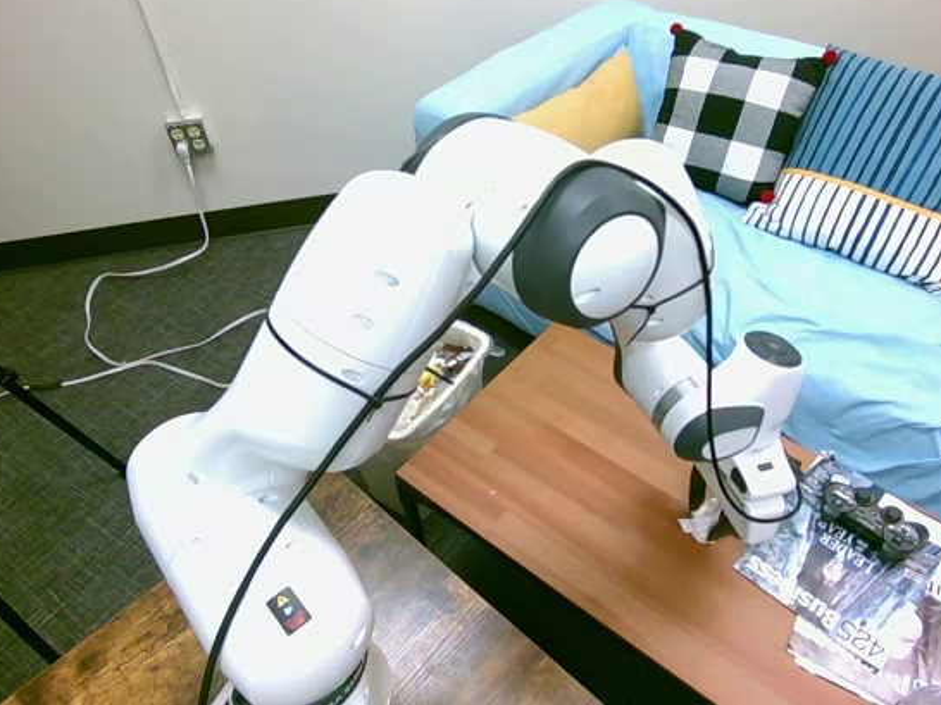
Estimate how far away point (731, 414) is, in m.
0.73
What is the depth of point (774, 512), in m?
0.82
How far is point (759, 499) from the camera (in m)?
0.81
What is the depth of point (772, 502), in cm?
81.5
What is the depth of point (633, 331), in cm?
60.2
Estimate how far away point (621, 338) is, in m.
0.76
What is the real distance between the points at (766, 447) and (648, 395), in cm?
16.6
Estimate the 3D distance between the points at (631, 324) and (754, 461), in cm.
33.2
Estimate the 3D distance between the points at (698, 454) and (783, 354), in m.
0.14
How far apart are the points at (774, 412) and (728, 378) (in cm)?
8.2
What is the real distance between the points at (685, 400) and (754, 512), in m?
0.18
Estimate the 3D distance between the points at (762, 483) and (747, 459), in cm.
3.3
